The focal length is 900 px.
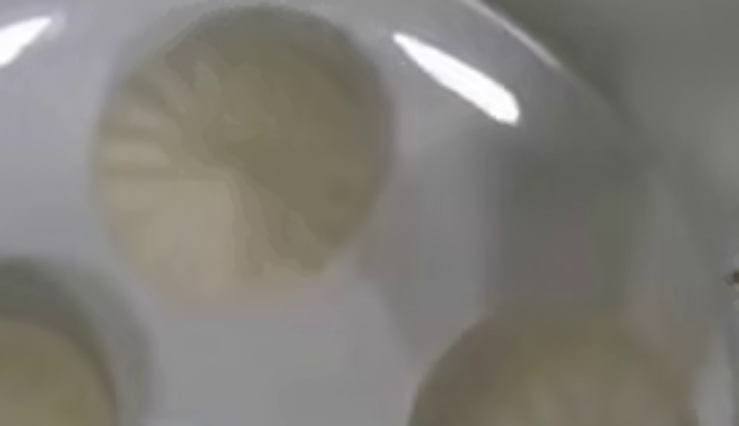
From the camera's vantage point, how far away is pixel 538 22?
0.996 feet

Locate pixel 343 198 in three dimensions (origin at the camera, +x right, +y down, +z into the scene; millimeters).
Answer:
(-7, -4, 271)

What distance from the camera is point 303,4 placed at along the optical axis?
0.286m

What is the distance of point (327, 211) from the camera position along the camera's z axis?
26.5 centimetres

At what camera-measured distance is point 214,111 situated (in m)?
0.261

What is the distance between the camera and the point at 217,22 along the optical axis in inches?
11.34

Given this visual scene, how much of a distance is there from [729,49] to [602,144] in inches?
2.59

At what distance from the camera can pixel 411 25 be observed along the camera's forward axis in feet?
0.933

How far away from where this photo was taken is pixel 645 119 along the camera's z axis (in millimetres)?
303

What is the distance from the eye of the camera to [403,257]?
29.6 cm

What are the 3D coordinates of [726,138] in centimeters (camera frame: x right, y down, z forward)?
(12.6, -2.7, 30.3)

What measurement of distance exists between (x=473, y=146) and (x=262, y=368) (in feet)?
0.324

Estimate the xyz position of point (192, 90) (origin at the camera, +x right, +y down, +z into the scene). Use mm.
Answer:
(-48, -34, 266)

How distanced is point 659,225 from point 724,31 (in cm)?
7.8

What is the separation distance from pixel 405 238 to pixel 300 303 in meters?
0.040

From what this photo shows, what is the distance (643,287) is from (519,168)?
0.187 ft

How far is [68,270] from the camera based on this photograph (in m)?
0.295

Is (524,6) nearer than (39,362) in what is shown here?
No
